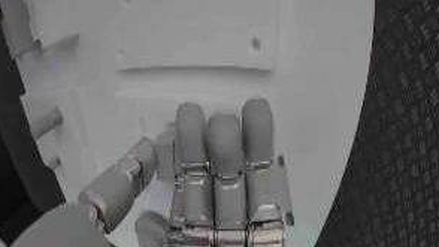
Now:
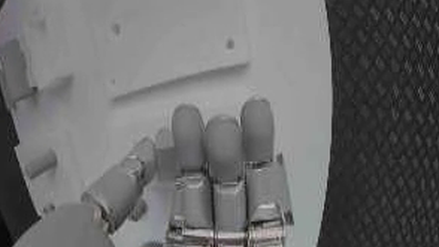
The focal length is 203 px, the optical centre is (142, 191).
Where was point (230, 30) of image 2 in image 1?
[259, 28]
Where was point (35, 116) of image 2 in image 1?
[40, 69]
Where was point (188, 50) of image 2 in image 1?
[208, 37]
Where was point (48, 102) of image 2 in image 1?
[53, 58]
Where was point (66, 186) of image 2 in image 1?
[72, 146]
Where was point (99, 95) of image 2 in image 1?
[106, 61]
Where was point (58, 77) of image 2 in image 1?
[64, 36]
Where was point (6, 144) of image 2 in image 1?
[13, 90]
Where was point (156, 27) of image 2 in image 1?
[172, 3]
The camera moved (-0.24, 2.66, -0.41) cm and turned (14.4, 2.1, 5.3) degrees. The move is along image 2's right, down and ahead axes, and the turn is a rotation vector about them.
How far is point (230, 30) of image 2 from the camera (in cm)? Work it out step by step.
Same point in image 1: (259, 28)
Lens distortion: too large to triangulate
Estimated depth ≈ 9.5 cm
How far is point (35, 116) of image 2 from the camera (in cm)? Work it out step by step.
Same point in image 1: (40, 69)
Lens distortion: too large to triangulate
Estimated depth ≈ 23.8 cm
